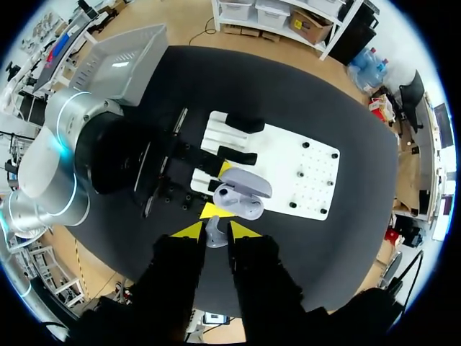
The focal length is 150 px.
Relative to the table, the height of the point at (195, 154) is 0.137m.
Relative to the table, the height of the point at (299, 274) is 0.000m.
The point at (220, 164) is 0.138m above the table.
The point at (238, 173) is 0.152m above the table.
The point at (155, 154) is 0.143m above the table.
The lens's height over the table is 0.282m.
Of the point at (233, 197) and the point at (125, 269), the point at (233, 197) is higher.
